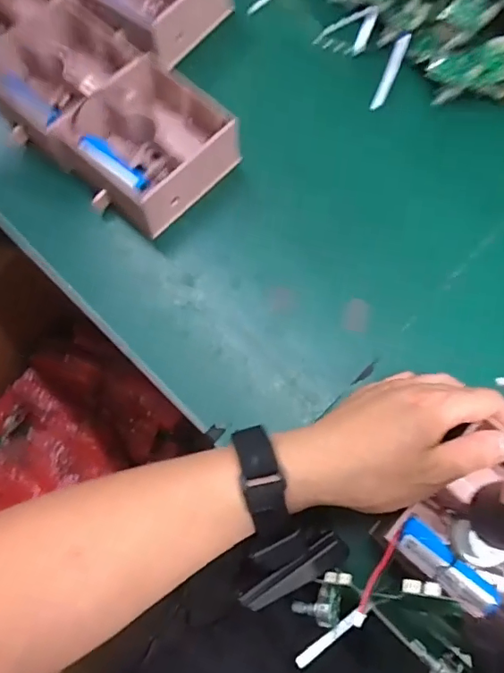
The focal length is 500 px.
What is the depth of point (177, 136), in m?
0.378
